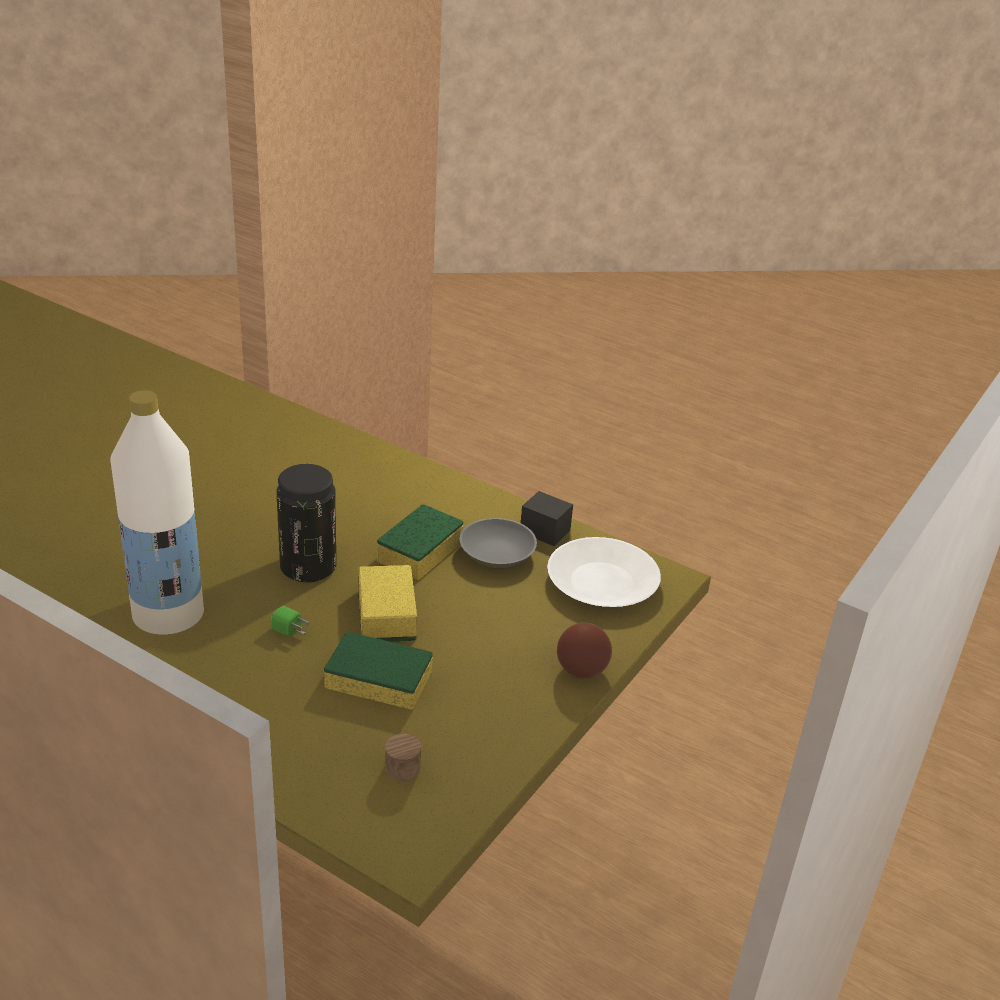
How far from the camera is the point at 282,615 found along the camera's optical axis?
5.025 feet

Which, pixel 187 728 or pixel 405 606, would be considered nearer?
pixel 187 728

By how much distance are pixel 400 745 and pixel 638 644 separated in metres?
0.365

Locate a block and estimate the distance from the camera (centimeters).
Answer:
(547, 517), 171.2 centimeters

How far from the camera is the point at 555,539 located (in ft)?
5.664

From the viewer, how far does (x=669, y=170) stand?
4.221 meters

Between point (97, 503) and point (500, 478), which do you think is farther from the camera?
point (500, 478)

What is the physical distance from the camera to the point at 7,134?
3.829 metres

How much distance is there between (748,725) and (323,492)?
133.0 centimetres

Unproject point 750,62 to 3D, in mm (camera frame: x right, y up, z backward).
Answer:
(816, 1425, -4051)

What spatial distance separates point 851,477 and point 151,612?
2.328 meters

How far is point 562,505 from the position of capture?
1735 millimetres

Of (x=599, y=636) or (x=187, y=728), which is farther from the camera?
(x=599, y=636)

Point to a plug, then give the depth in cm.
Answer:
[287, 621], 152.6 cm

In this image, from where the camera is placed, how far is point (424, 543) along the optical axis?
5.428ft

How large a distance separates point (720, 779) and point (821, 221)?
260.6cm

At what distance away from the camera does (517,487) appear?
3238 millimetres

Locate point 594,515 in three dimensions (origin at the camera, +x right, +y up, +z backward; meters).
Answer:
(0.240, -0.039, -3.154)

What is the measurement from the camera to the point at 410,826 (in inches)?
51.45
